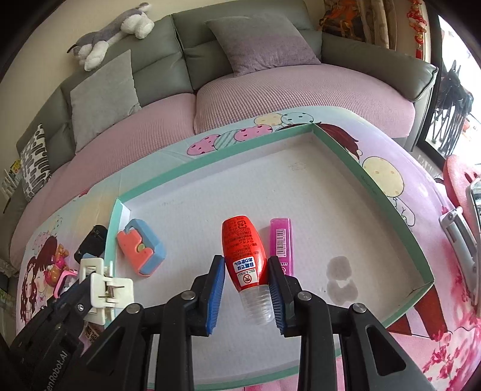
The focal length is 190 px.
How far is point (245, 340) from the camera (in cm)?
12.3
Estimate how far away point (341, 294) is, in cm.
12.6
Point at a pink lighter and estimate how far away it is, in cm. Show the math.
Location: (281, 227)
Edge pixels: (270, 246), (292, 246)
Apparent size = 292 - 270 = 22 px
True size ≈ 1.9 cm
Distance = focal length · true size / apparent size = 190 · 1.9 / 22 = 16.4 cm
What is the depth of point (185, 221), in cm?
20.2
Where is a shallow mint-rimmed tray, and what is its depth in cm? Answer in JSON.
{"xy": [294, 173], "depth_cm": 20.8}
